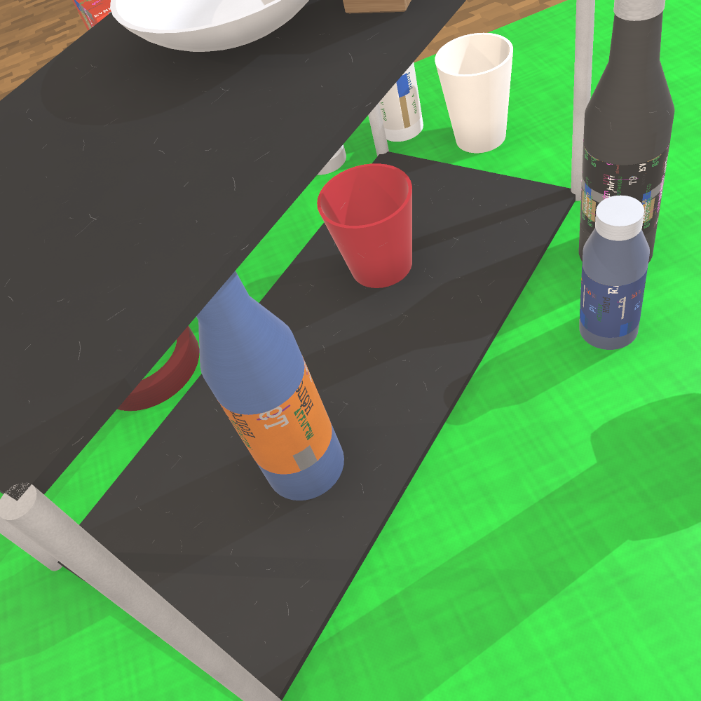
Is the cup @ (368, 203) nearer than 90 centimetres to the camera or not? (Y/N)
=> Y
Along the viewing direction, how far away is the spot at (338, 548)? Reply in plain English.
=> The spot at (338, 548) appears at a camera distance of 50.1 centimetres.
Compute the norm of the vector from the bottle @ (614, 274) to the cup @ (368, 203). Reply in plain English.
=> The vector from the bottle @ (614, 274) to the cup @ (368, 203) has a length of 23.4 centimetres.
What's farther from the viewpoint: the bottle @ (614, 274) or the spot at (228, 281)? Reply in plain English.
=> Comparing the bottle @ (614, 274) with the spot at (228, 281), the object at greater depth is the bottle @ (614, 274).
